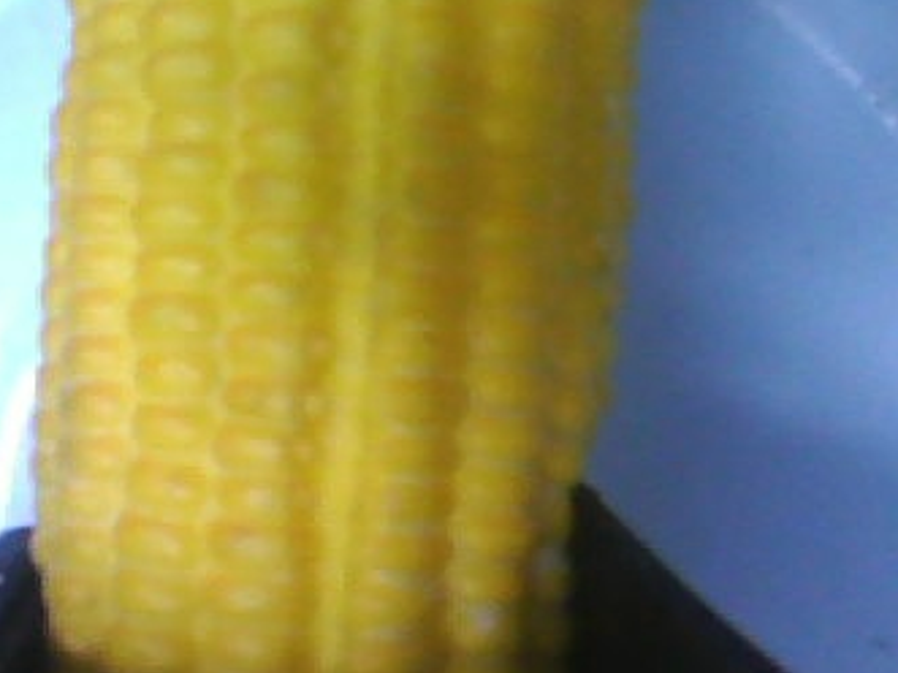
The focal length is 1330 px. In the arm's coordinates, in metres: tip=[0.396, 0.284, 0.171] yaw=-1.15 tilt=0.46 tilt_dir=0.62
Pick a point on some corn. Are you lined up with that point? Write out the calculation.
Corn: pixel (343, 150)
Going straight down, the gripper lands at: (318, 623)
Error right in the picture ≈ 0.006 m
Error up in the picture ≈ 0.037 m
Picture right, in the arm's axes = (cos(yaw), sin(yaw)) = (cos(-1.15), sin(-1.15)) = (0.408, -0.913)
Picture up, in the arm's axes = (-sin(yaw), cos(yaw)) = (0.913, 0.408)
Move = error right × picture right + error up × picture up = 0.006 × (0.408, -0.913) + 0.037 × (0.913, 0.408) = (0.036, 0.010) m
New position = tip + move = (0.396, 0.284) + (0.036, 0.010) = (0.432, 0.294) m
Distance to move = √(0.036² + 0.010²) = 0.037 m
Lined up (within 0.02 m)? 0.037 ≥ 0.02, so no
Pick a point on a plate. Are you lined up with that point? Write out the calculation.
Plate: pixel (880, 443)
Going straight down, the gripper lands at: (318, 623)
Error right in the picture ≈ 0.061 m
Error up in the picture ≈ 0.012 m
Picture right, in the arm's axes = (cos(yaw), sin(yaw)) = (cos(-1.15), sin(-1.15)) = (0.408, -0.913)
Picture up, in the arm's axes = (-sin(yaw), cos(yaw)) = (0.913, 0.408)
Move = error right × picture right + error up × picture up = 0.061 × (0.408, -0.913) + 0.012 × (0.913, 0.408) = (0.036, -0.051) m
New position = tip + move = (0.396, 0.284) + (0.036, -0.051) = (0.432, 0.233) m
Distance to move = √(0.036² + (-0.051)²) = 0.062 m
Lined up (within 0.02 m)? 0.062 ≥ 0.02, so no
